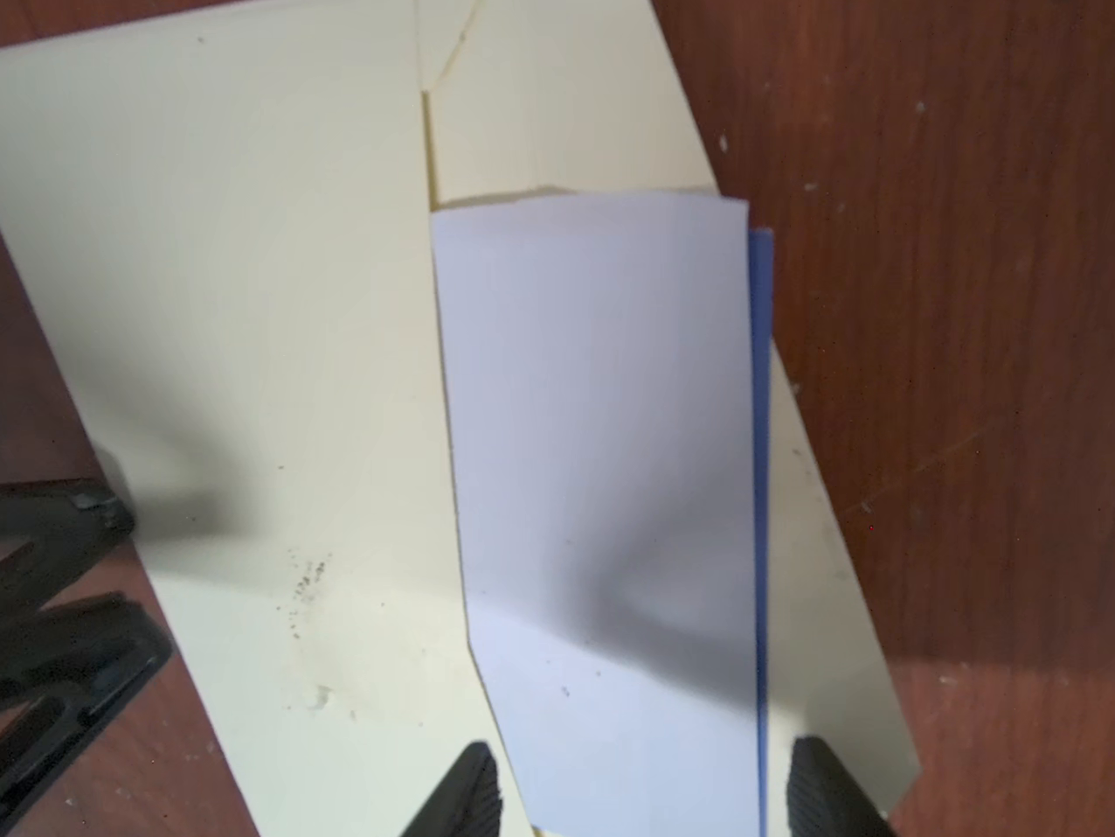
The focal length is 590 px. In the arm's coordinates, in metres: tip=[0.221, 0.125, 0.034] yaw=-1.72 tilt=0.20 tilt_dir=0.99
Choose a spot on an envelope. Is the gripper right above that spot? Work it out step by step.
Envelope: at (203, 244)
Going straight down, the gripper lands at: (657, 673)
Offset right in the picture ~ -0.083 m
Offset up in the picture ~ 0.073 m
Picture right, in the arm's axes = (cos(yaw), sin(yaw)) = (cos(-1.72), sin(-1.72)) = (-0.149, -0.989)
Picture up, in the arm's axes = (-sin(yaw), cos(yaw)) = (0.989, -0.149)
Move = offset right * picture right + offset up * picture up = -0.083 * (-0.149, -0.989) + 0.073 * (0.989, -0.149) = (0.085, 0.071) m
Goal = tip + move = (0.221, 0.125) + (0.085, 0.071) = (0.306, 0.196) m
Distance to move = sqrt(0.085**2 + 0.071**2) = 0.111 m
Lined up (within 0.02 m)? 0.111 >= 0.02, so no
